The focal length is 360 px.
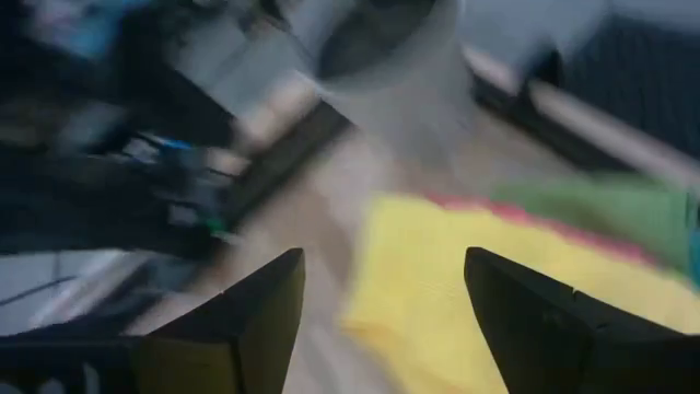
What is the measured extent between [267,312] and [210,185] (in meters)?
0.398

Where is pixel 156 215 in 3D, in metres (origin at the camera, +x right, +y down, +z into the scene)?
(-0.203, 0.017, 0.370)

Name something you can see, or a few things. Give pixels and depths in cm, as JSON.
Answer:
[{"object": "yellow towel", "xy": [427, 279], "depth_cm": 18.7}]

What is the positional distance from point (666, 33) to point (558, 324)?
0.350 metres

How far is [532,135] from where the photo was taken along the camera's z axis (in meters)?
0.310

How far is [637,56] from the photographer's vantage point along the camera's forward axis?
11.52 inches

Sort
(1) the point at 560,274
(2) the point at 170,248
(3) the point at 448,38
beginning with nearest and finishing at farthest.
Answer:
(1) the point at 560,274
(3) the point at 448,38
(2) the point at 170,248

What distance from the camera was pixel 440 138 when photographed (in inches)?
12.51

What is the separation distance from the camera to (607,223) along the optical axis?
0.837 feet

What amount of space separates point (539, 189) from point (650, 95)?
10.9 cm

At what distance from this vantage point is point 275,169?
1.433 ft

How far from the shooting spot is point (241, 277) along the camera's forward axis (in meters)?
0.407

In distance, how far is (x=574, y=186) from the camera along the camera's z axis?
27.7cm

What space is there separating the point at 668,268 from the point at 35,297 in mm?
743

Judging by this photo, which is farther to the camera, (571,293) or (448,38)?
(448,38)

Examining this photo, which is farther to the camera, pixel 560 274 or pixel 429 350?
pixel 429 350

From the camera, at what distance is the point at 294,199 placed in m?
0.420

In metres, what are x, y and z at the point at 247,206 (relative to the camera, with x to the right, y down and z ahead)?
(-0.127, 0.010, 0.438)
